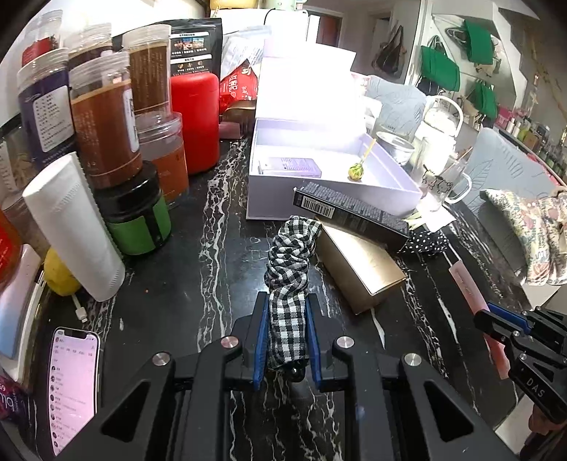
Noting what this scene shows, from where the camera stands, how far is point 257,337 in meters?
0.08

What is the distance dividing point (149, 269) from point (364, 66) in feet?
10.79

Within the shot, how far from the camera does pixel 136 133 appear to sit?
0.16m

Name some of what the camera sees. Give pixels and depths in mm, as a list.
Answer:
- checked scrunchie (291, 256): 118 mm

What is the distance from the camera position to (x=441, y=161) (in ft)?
0.91

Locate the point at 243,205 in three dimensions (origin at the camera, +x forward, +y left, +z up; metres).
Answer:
(0.281, 0.051, 0.032)

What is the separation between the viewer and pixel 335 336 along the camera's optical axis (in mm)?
83

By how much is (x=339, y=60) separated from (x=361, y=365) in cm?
61.0

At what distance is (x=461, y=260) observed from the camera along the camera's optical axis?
9.93 inches

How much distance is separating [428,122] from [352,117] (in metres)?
0.18

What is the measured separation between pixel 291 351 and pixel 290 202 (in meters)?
0.18

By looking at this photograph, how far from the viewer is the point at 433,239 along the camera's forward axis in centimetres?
23.5

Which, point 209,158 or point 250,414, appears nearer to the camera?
point 250,414

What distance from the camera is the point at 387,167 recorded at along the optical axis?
337 mm

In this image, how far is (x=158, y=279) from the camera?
187 millimetres

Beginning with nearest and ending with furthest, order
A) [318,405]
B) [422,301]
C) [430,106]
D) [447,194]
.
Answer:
1. [318,405]
2. [422,301]
3. [447,194]
4. [430,106]

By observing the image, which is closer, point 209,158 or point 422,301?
point 422,301

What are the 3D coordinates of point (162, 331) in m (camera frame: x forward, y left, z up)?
(0.152, 0.100, -0.082)
